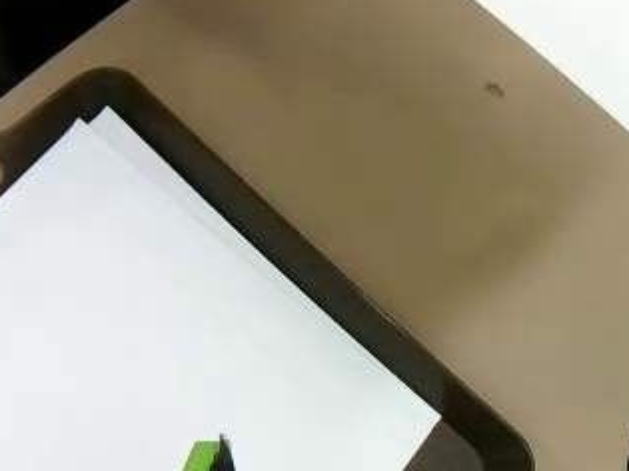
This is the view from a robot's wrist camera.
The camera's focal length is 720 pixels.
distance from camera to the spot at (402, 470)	43 cm
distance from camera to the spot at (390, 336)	45 cm
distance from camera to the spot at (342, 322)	45 cm
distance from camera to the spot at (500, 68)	55 cm
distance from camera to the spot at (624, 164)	55 cm
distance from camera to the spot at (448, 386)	44 cm
